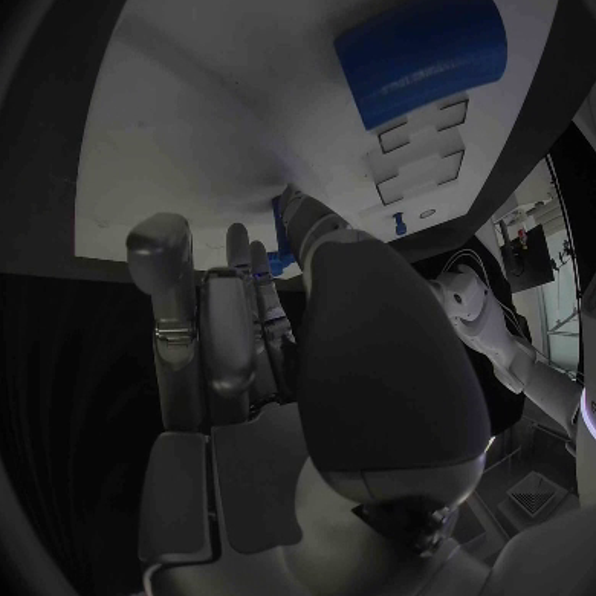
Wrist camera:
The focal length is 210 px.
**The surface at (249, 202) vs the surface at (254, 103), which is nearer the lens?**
The surface at (254, 103).

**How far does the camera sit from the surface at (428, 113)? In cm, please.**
7.6 cm.

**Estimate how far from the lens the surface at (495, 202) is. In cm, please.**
23.3 cm.

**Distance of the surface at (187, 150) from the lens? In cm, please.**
7.9 cm.

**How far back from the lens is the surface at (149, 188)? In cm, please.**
9.1 cm.

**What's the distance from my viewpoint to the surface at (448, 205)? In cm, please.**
21.6 cm.

